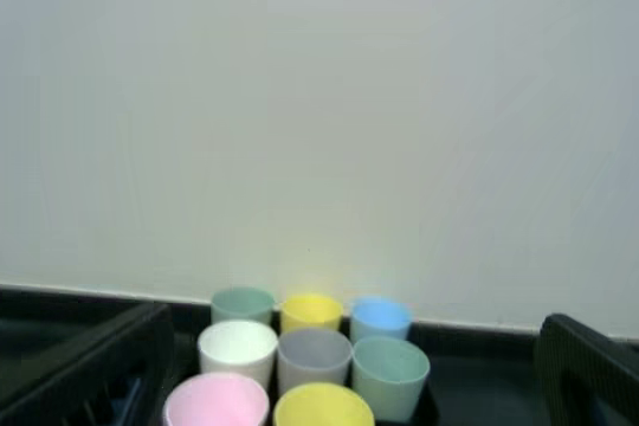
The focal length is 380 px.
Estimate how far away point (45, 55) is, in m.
0.47
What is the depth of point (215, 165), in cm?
50.4
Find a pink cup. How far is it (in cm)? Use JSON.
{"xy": [218, 398], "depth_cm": 32.2}
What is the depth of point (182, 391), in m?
0.31
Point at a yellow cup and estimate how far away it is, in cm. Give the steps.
Position in the image: (317, 404)
Edge pixels: (278, 404), (366, 404)
Apparent span = 366 - 278 = 88 px
Real span ~ 7.6 cm
Depth = focal length * real span / apparent span = 380 * 7.6 / 88 = 32.8 cm
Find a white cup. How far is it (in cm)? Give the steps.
Position in the image: (237, 342)
Edge pixels: (199, 339), (274, 358)
Apparent span = sqrt((274 - 199)**2 + (358 - 339)**2) = 77 px
Real span ~ 7.9 cm
Depth = focal length * real span / apparent span = 380 * 7.9 / 77 = 39.0 cm
